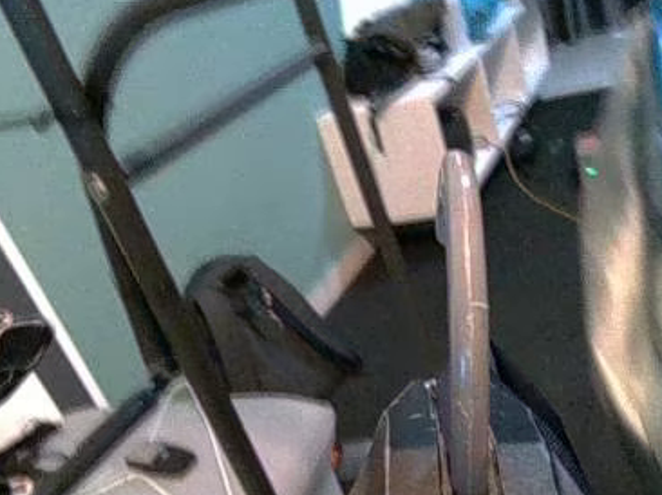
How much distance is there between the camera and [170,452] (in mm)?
982

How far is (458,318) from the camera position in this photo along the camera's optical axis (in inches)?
3.27

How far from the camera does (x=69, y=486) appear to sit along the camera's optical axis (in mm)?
1005

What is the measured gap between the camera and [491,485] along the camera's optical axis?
7.6cm

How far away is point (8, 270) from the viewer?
1233mm

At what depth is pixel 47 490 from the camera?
3.252 ft

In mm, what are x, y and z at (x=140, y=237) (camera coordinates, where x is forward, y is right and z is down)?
(426, -107, -5)

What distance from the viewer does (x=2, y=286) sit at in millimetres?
1224

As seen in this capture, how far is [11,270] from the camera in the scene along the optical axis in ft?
4.065

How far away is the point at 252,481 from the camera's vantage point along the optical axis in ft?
1.550

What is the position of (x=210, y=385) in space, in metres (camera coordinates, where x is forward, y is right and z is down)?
(0.440, -0.072, 0.083)

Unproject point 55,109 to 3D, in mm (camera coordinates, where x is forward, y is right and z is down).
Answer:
(415, -148, -74)

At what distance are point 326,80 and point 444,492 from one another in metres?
0.621
